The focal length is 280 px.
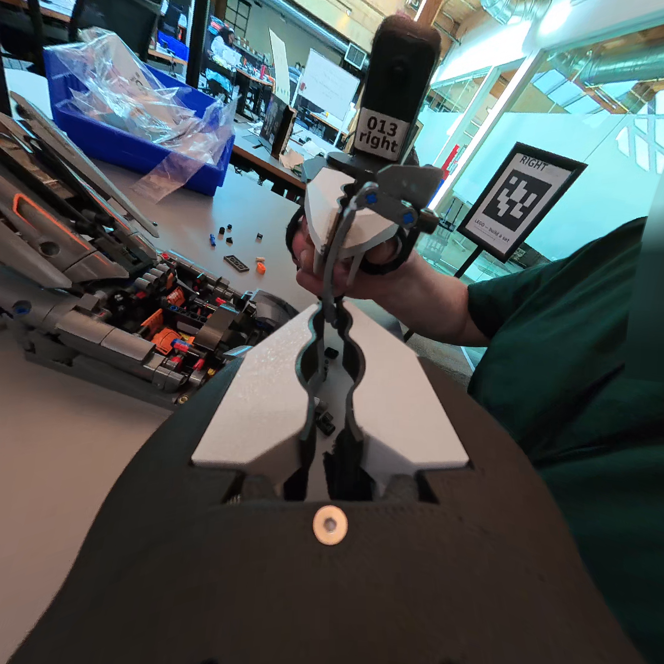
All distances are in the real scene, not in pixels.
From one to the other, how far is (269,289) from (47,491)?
0.26 metres

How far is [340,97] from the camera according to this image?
4.64m

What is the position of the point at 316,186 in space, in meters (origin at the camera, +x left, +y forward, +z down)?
(0.009, 0.164, -0.085)

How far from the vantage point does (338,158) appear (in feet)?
0.70

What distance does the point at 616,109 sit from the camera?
300.7 centimetres

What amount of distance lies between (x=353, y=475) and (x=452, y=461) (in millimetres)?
171

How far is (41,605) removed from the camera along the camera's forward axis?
11.6 centimetres

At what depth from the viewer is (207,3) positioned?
105.9 centimetres

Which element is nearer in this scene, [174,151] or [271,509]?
[271,509]

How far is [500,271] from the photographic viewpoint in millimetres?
3995

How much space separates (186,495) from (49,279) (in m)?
0.18

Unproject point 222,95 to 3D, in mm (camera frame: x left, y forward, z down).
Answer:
(198, 502, -426)

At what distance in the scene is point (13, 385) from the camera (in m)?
0.17

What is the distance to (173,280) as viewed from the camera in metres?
0.23

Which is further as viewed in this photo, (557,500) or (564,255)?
(564,255)

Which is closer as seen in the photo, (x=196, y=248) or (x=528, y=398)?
(x=528, y=398)

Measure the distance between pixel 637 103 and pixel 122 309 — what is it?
16.254 ft

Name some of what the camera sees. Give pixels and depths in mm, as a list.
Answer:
- tabletop [201, 212]: 423 mm
- blue bin [140, 144]: 386 mm
- grey bench [222, 208]: 462 mm
